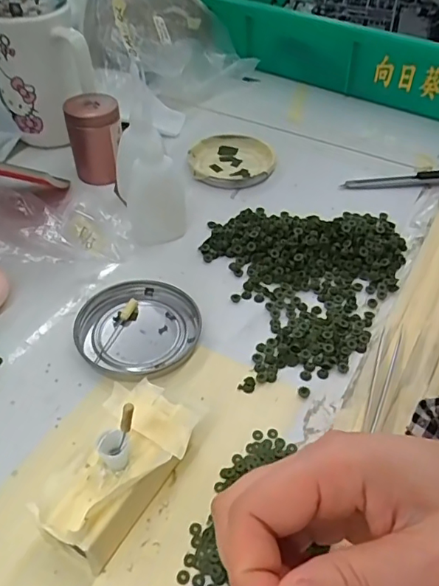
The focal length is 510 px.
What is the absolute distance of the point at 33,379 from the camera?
31.0 centimetres

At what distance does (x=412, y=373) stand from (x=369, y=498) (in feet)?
0.51

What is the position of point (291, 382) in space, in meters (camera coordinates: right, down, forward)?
(0.044, 0.055, 0.309)

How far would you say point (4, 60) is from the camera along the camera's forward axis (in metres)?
0.44

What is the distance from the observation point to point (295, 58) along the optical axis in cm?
59.3

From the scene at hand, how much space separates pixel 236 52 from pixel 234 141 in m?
0.19

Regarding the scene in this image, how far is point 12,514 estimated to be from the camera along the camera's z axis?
253 millimetres

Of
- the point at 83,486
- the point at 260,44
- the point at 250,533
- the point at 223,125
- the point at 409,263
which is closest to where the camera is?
the point at 250,533

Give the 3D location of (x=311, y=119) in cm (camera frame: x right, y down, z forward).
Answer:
(10.1, -19.0, 55.5)

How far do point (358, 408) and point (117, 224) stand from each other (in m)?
0.23

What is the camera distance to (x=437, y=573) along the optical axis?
155 millimetres

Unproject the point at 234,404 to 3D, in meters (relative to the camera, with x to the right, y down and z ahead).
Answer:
(0.009, 0.066, 0.297)

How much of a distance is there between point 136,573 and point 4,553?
6.4 centimetres

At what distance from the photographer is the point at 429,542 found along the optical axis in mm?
158

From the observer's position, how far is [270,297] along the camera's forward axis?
35.7 centimetres

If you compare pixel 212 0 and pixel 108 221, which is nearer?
pixel 108 221

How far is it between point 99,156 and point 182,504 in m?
0.31

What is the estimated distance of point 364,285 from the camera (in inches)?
14.38

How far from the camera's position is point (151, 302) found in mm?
353

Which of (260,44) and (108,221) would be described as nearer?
(108,221)

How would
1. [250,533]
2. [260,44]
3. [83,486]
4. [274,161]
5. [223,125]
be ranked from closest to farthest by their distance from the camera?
[250,533] → [83,486] → [274,161] → [223,125] → [260,44]

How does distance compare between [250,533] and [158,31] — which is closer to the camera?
[250,533]

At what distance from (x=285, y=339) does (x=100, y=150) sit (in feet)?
0.79
